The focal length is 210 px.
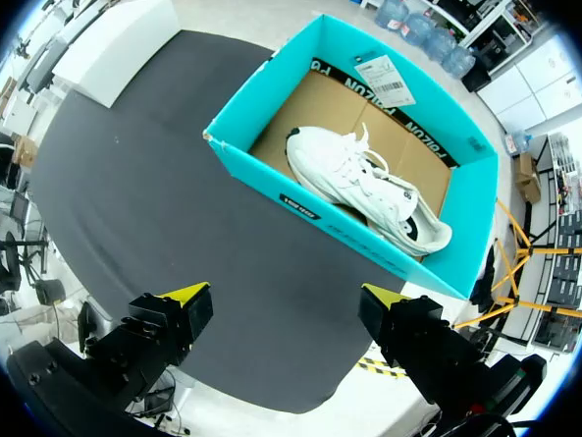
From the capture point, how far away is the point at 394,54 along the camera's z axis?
0.220 metres

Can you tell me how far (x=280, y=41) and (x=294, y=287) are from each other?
53.7 centimetres

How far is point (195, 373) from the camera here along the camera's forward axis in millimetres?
307

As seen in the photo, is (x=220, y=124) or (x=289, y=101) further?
(x=289, y=101)

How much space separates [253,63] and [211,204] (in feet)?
1.043

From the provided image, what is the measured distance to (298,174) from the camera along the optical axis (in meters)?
0.313

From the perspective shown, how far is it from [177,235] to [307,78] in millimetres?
392

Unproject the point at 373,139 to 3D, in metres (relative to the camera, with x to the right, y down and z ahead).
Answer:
(0.160, -0.150, 0.358)

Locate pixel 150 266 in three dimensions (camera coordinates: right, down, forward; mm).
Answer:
(-257, 90, 312)

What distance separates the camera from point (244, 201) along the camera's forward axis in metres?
0.337

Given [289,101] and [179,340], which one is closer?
[179,340]

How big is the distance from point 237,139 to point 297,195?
0.124 metres

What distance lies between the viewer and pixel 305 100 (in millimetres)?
350

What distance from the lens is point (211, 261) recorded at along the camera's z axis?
0.326 metres

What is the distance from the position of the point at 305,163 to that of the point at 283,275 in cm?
18.2

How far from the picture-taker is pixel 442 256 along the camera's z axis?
300 millimetres

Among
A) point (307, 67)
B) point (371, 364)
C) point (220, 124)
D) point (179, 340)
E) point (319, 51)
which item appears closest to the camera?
point (179, 340)

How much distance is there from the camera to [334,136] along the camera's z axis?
0.953ft

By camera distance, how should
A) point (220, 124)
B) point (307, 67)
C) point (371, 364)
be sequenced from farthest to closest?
1. point (371, 364)
2. point (307, 67)
3. point (220, 124)

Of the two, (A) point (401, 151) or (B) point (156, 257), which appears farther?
(A) point (401, 151)

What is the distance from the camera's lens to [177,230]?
322 mm

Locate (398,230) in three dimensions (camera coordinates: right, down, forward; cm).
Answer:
(14.5, 1.6, 25.3)

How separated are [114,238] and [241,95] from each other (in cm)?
36.7
